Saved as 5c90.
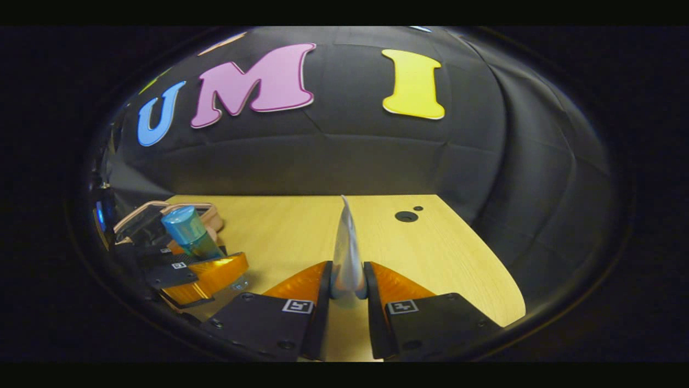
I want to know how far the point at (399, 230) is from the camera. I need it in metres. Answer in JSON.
{"value_m": 0.329}
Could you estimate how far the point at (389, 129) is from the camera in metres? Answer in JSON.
{"value_m": 0.381}
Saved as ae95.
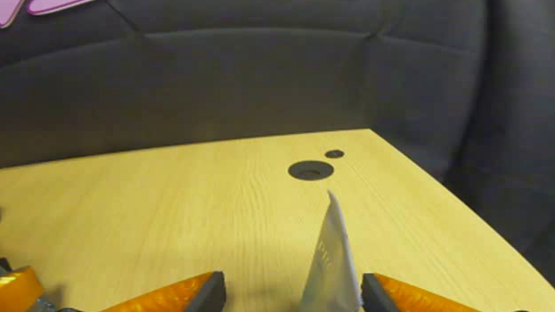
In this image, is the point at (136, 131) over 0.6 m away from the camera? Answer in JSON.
{"value": false}
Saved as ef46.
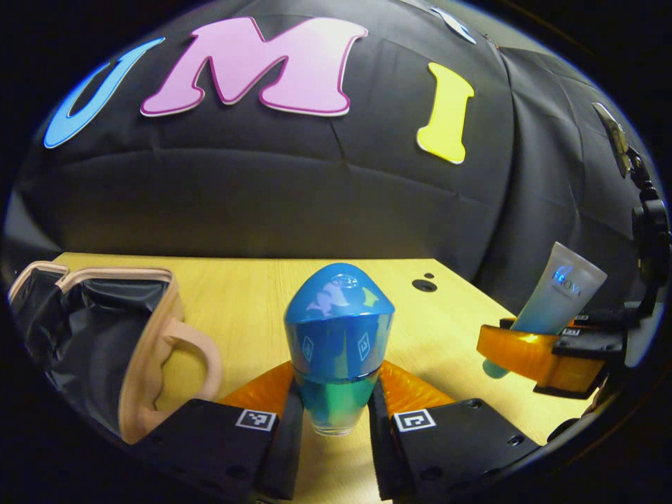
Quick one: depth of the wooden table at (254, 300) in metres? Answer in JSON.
{"value_m": 0.331}
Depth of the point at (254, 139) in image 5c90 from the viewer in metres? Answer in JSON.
{"value_m": 0.370}
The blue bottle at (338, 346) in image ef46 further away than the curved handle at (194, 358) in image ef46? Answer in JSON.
{"value": false}
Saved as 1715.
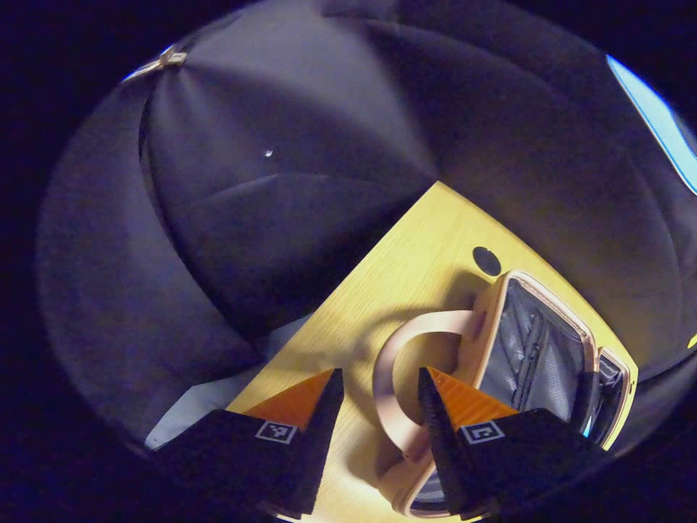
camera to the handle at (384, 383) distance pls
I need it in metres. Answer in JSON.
{"value_m": 0.159}
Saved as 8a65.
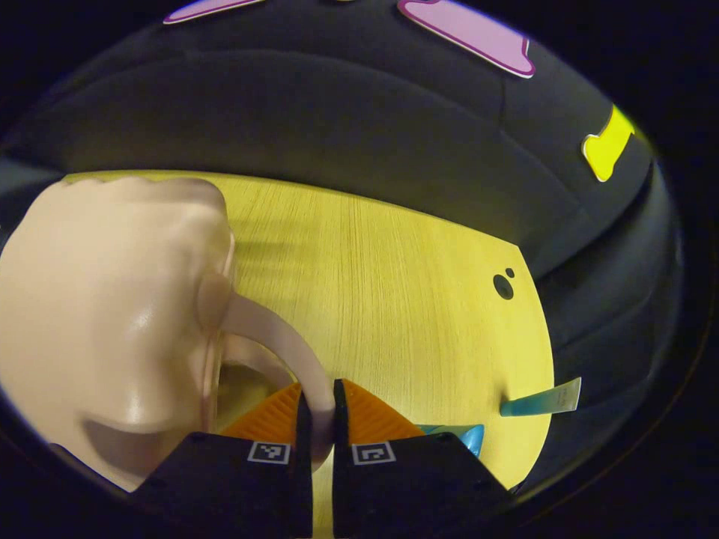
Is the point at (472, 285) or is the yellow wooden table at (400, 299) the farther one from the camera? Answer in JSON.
{"value": "point at (472, 285)"}
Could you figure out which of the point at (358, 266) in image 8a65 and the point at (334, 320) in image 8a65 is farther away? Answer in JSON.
{"value": "point at (358, 266) in image 8a65"}
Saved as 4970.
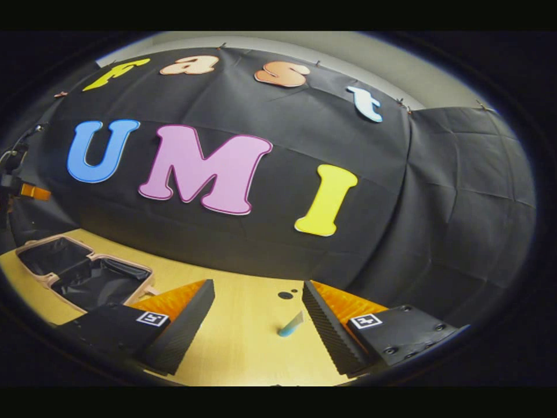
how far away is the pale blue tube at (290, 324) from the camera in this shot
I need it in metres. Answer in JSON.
{"value_m": 0.343}
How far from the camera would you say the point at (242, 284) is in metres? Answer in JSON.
{"value_m": 0.566}
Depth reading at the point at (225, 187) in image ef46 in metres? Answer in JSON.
{"value_m": 0.345}
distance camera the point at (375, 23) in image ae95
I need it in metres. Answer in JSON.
{"value_m": 0.361}
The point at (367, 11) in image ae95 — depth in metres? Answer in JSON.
{"value_m": 0.345}
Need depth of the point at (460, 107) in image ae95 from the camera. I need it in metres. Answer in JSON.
{"value_m": 0.510}
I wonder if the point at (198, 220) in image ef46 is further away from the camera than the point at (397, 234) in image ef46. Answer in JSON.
{"value": false}
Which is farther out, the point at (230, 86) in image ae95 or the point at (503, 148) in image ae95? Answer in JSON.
{"value": "point at (503, 148) in image ae95"}
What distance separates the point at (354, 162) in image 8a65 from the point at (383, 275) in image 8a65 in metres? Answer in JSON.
{"value_m": 0.177}
